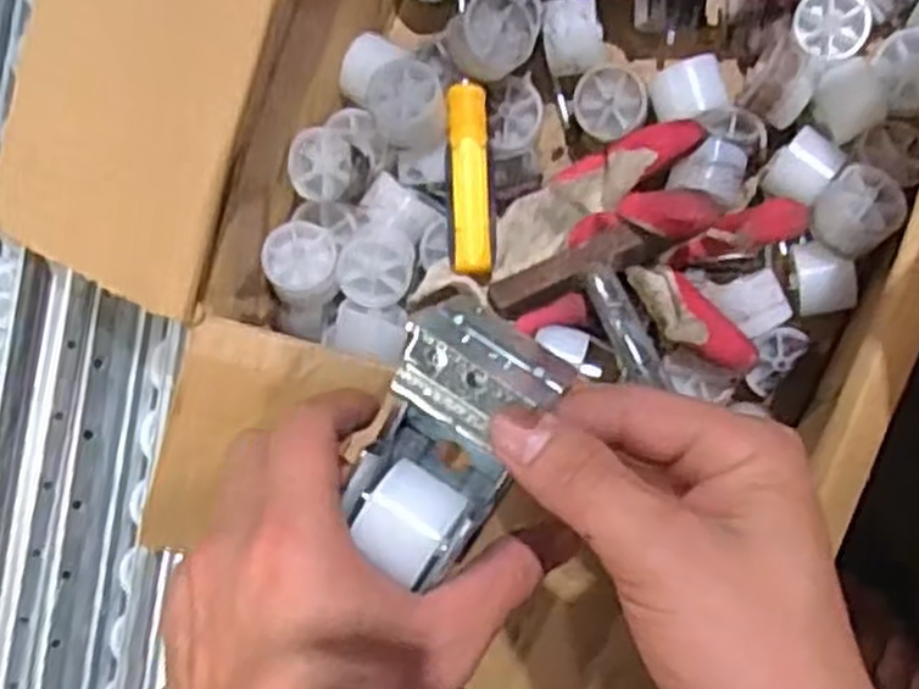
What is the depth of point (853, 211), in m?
0.423
